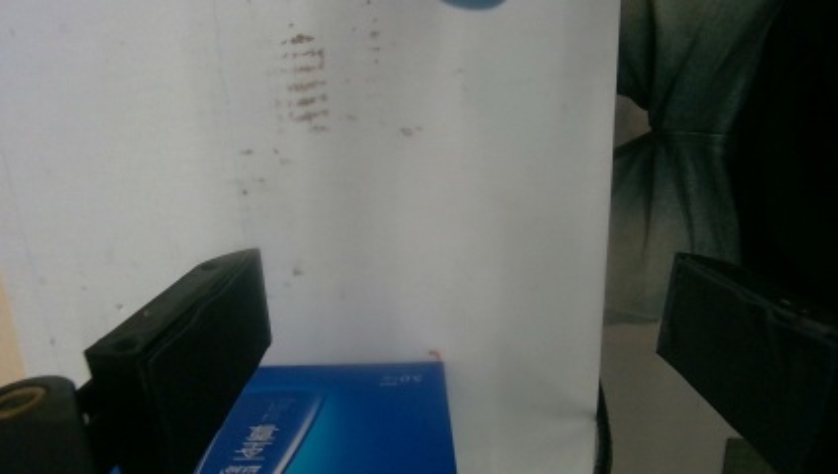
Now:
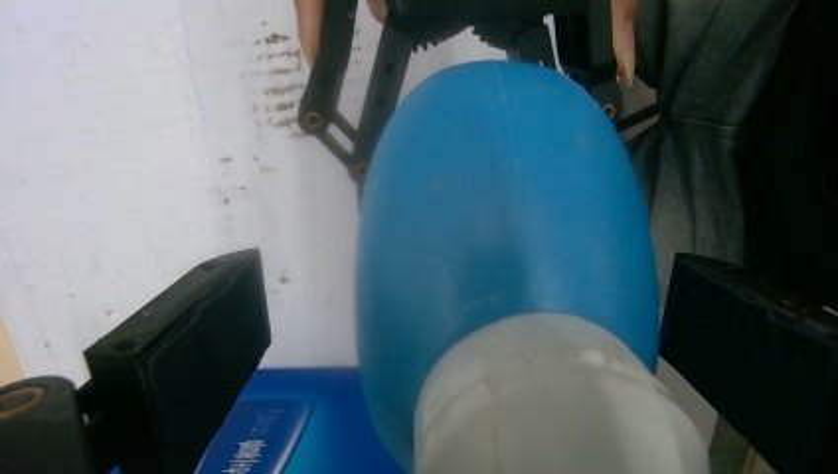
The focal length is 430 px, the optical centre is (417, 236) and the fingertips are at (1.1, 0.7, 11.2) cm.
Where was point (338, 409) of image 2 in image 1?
[351, 399]
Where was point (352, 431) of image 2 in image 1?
[367, 417]
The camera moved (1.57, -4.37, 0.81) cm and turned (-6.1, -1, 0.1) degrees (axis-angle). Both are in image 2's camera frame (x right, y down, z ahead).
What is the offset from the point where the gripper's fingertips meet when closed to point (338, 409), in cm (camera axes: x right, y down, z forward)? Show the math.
In image 1: (351, 399)
Lens distortion: small
Corrected for the turn = (351, 399) rotated by (6.1, 1, -0.1) degrees = (361, 348)
Shift in y = 348 - 409 = -61 px
Pixels from centre = 348 - 236 = 112 px
Depth = (focal length * move down - pixels from centre * move ahead) / shift = (430 * (-4.37) - 112 * 0.81) / (-61) = (-1879.1 - 90.72) / (-61) = -1969.82 / (-61) = 32.3 cm
Right of the camera = (x - centre x) * depth / focal length = (338 - 417) * 32.3 / 430 = -5.9 cm
Down from the camera = (y - centre y) * depth / focal length = (409 - 236) * 32.3 / 430 = 13.0 cm
From the fingertips = (right, down, depth) - fingertips = (-5.9, 13.0, 32.3) - (1.1, 0.7, 11.2) = (-7.0, 12.3, 21.1) cm
Would closing now pinch that exact spot? no
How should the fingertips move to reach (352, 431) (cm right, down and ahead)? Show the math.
In image 1: (367, 417)
Lens distortion: small
Corrected for the turn = (367, 417) rotated by (6.1, 1, -0.1) degrees = (377, 365)
Shift in y = 365 - 431 = -66 px
Pixels from centre = 365 - 236 = 129 px
Depth = (focal length * move down - pixels from centre * move ahead) / shift = (430 * (-4.37) - 129 * 0.81) / (-66) = (-1879.1 - 104.49) / (-66) = -1983.59 / (-66) = 30.1 cm
Right of the camera = (x - centre x) * depth / focal length = (352 - 417) * 30.1 / 430 = -4.5 cm
Down from the camera = (y - centre y) * depth / focal length = (431 - 236) * 30.1 / 430 = 13.7 cm
From the fingertips = (right, down, depth) - fingertips = (-4.5, 13.7, 30.1) - (1.1, 0.7, 11.2) = (-5.6, 13.0, 18.9) cm
Would closing now pinch that exact spot? no
